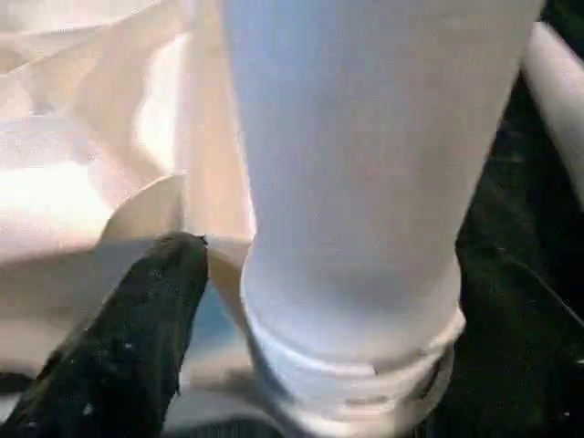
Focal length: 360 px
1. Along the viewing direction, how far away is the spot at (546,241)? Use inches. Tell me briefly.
The spot at (546,241) is at a depth of 7.3in.
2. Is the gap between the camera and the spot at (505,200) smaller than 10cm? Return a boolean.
False
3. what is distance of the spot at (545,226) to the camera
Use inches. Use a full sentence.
Relative to the camera, the spot at (545,226) sits at a depth of 7.6in.
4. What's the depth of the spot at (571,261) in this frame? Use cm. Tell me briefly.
The spot at (571,261) appears at a camera distance of 17.5cm.
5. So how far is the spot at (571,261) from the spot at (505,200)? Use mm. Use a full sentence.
Going straight from the spot at (571,261) to the spot at (505,200) covers 50mm.
